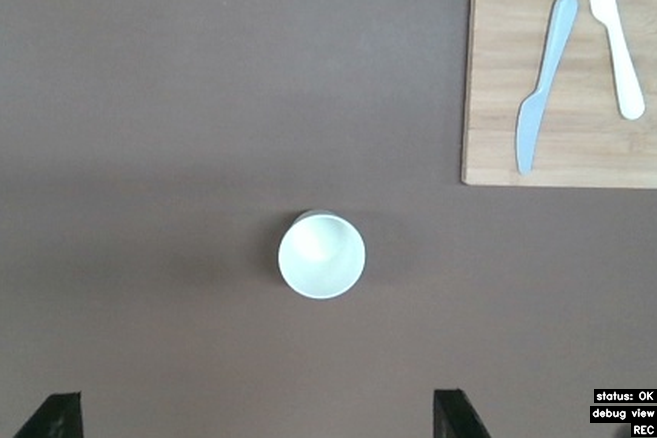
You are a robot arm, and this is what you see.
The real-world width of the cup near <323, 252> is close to 8cm.
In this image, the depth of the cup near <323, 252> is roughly 54cm.
